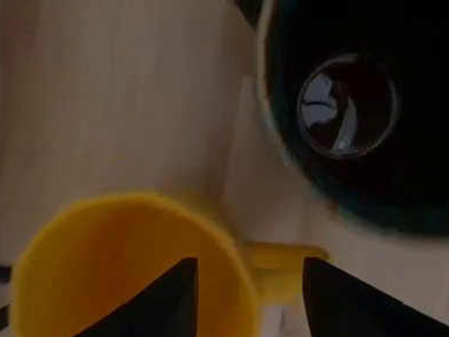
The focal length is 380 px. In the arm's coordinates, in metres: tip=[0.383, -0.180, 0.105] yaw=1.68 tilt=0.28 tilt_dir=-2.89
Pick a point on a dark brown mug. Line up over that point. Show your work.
Dark brown mug: pixel (427, 104)
Spot straight below the gripper: (253, 261)
Offset right in the image ≈ 0.082 m
Offset up in the image ≈ 0.063 m
Image right, in the arm's axes = (cos(yaw), sin(yaw)) = (cos(1.68), sin(1.68)) = (-0.109, 0.994)
Image up, in the arm's axes = (-sin(yaw), cos(yaw)) = (-0.994, -0.109)
Move = offset right · image right + offset up · image up = 0.082 · (-0.109, 0.994) + 0.063 · (-0.994, -0.109) = (-0.072, 0.075) m
Target = tip + move = (0.383, -0.180) + (-0.072, 0.075) = (0.311, -0.105) m
Distance to move = √((-0.072)² + 0.075²) = 0.104 m
Lined up already (within 0.02 m)? 0.104 ≥ 0.02, so no
